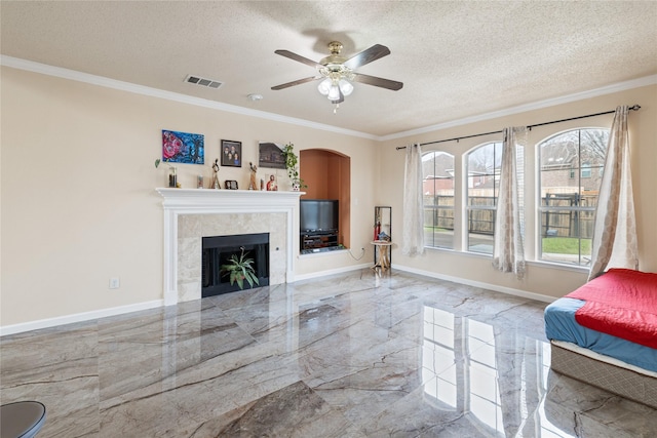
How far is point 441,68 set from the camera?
10.8ft

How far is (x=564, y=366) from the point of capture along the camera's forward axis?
2479 mm

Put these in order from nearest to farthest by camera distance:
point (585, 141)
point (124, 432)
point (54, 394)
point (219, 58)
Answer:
point (124, 432)
point (54, 394)
point (219, 58)
point (585, 141)

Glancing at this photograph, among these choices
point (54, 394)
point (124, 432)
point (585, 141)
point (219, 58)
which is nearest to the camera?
point (124, 432)

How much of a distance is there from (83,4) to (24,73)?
164cm

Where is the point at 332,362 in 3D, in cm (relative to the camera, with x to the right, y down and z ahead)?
(3, 122, 270)

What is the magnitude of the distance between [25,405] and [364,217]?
566 cm

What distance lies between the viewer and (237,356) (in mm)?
2801

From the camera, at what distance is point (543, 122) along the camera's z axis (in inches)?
169

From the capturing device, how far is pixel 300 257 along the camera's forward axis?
5.52m

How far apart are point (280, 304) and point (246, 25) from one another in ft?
10.4

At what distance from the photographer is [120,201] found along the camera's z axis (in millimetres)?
3797

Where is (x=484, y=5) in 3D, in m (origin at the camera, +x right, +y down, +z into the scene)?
(1.11, -1.52, 2.26)

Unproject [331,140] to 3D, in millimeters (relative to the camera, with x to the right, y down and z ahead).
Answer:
(47, -1458, 5855)

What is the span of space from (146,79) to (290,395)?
12.0ft

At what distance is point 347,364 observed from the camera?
2.67 meters

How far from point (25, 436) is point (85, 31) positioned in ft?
9.67

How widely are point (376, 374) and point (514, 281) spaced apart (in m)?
3.16

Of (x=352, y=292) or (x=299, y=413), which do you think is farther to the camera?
(x=352, y=292)

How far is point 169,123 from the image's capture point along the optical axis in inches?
163

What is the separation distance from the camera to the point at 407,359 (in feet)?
9.04
